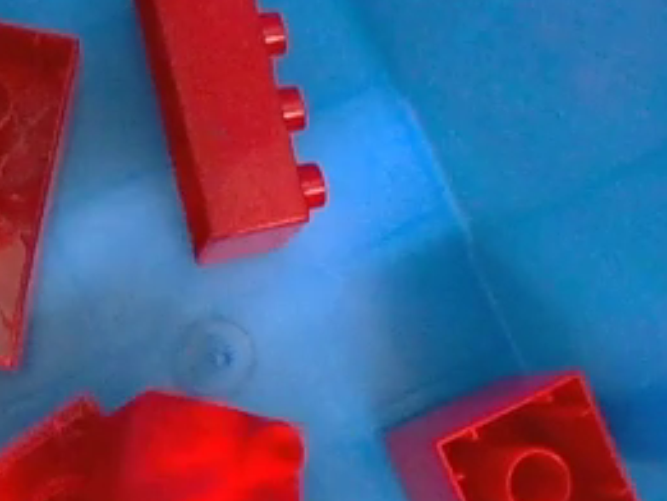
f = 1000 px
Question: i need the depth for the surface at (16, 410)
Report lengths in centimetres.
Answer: Roughly 20.3 cm from the viewpoint.

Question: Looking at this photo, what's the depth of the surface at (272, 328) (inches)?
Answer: 8.5 in or so.

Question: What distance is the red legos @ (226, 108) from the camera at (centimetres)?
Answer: The depth is 19.1 cm.

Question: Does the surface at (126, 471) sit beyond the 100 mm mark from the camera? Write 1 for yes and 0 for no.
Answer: 1

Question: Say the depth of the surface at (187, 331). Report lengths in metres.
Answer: Looks like 0.213 m.

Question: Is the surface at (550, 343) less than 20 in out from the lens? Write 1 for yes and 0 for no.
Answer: 1

